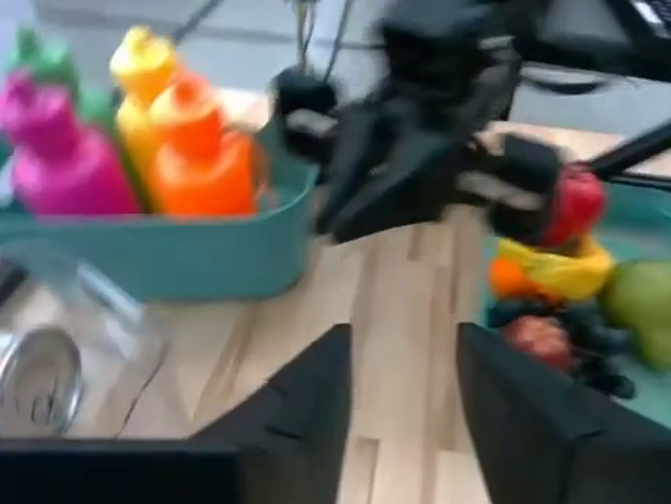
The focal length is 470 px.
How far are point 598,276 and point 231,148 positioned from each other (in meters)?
0.293

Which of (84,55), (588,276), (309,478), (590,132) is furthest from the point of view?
(84,55)

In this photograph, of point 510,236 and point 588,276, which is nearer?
point 510,236

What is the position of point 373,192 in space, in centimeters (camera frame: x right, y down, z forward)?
(1.9, -3.0, 23.8)

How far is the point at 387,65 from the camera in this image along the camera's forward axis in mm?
263

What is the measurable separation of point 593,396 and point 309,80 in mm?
257

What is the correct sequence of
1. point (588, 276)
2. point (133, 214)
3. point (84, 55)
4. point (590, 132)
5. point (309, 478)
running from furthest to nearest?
point (84, 55) → point (590, 132) → point (133, 214) → point (588, 276) → point (309, 478)

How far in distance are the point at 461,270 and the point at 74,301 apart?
362mm

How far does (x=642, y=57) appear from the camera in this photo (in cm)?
62.9

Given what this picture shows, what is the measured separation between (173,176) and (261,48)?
7.536ft

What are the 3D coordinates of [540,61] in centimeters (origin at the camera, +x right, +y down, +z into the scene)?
(31.6, -29.4, 70.2)

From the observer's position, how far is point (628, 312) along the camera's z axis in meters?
0.368

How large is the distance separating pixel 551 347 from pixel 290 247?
0.690 ft

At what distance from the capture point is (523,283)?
36.2cm

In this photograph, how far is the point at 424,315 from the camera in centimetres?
42.0

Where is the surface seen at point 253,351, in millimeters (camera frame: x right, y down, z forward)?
(-69, 84, 400)

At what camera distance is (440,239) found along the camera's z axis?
482mm

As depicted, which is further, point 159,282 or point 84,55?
point 84,55

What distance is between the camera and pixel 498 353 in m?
0.086

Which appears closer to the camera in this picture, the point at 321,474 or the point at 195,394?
the point at 321,474

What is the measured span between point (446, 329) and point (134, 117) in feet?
1.033

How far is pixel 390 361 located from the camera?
389 millimetres

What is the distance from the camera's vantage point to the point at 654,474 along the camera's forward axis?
0.044m
